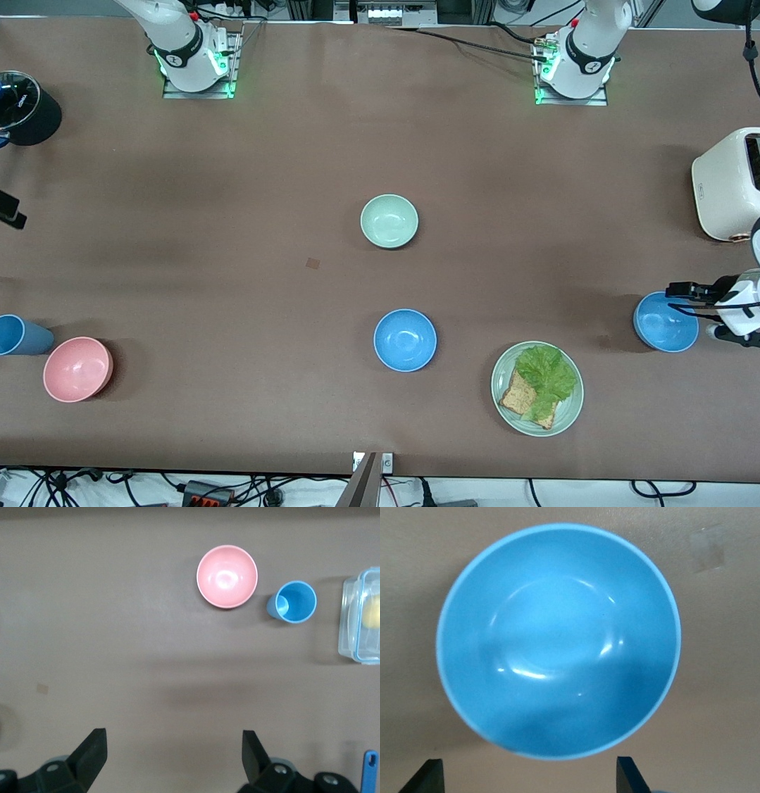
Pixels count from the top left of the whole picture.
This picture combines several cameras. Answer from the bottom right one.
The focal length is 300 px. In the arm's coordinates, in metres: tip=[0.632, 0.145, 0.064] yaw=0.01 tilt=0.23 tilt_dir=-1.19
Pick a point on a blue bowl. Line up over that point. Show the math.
Blue bowl: at (557, 640)
Where the gripper would land: (530, 747)
Error right in the image: about 0.022 m
Error up in the image: about 0.055 m
Image right, in the arm's axes = (cos(yaw), sin(yaw)) = (cos(0.01), sin(0.01)) = (1.000, 0.010)
Image up, in the arm's axes = (-sin(yaw), cos(yaw)) = (-0.010, 1.000)
Move = error right * image right + error up * image up = 0.022 * (1.000, 0.010) + 0.055 * (-0.010, 1.000) = (0.021, 0.055) m
Goal = tip + move = (0.632, 0.145) + (0.021, 0.055) = (0.653, 0.200) m
Length of the move = sqrt(0.021^2 + 0.055^2) = 0.059 m
Lined up before moving (within 0.02 m)? 0.059 >= 0.02, so no
